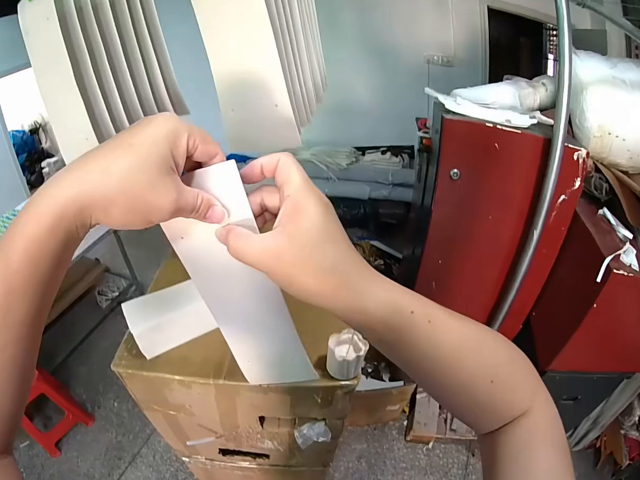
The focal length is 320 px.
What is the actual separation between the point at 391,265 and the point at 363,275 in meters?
1.736

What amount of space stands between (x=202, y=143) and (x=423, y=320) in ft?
0.701

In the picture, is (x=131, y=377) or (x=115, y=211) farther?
(x=131, y=377)

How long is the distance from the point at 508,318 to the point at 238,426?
0.883 meters

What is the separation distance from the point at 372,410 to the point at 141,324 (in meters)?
1.095

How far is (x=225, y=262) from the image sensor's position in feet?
0.928

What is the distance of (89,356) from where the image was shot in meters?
1.469

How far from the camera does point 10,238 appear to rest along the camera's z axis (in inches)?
4.96

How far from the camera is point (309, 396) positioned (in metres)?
0.562

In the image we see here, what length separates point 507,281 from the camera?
2.994 feet

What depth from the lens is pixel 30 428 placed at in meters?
0.964

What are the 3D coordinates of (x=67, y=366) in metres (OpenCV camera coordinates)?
(-1.429, 0.764, 1.357)

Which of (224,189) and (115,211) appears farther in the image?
(224,189)

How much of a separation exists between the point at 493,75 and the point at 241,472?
3358 millimetres

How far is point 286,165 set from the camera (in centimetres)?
25.5

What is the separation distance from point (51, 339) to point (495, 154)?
2.396 m

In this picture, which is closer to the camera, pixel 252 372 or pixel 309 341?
pixel 252 372

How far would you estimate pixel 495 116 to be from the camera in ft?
2.425

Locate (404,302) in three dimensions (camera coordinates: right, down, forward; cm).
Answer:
(6.6, 4.6, 23.9)

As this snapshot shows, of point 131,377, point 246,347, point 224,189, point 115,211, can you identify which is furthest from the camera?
point 131,377

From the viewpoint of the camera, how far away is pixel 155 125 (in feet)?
0.621

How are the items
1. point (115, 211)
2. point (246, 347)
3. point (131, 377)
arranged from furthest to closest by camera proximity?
point (131, 377) > point (246, 347) > point (115, 211)

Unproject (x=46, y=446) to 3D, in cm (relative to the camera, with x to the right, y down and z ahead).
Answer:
(-131.8, 110.3, 95.2)
